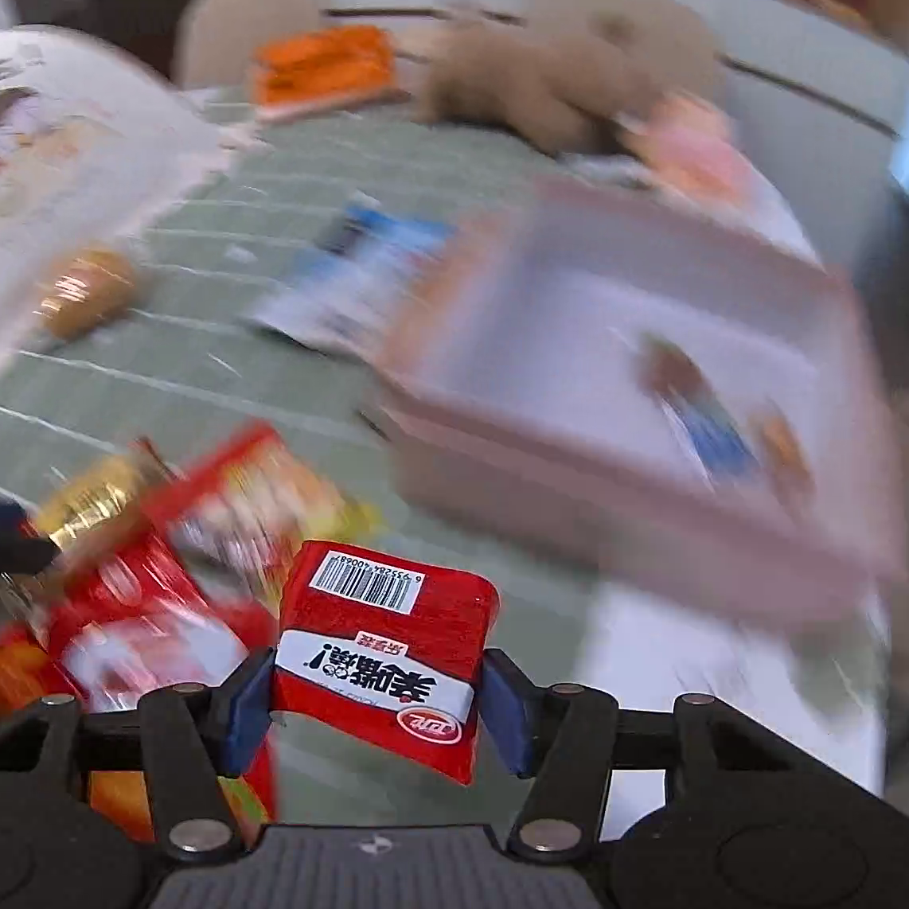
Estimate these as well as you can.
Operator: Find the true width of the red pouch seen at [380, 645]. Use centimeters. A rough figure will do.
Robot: 4cm
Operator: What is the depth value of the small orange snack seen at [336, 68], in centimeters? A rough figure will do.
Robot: 50cm
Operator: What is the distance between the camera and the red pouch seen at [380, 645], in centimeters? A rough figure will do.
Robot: 12cm
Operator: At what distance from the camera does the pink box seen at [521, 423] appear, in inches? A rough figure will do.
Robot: 8in
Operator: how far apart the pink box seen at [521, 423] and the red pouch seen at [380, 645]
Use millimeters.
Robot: 104mm
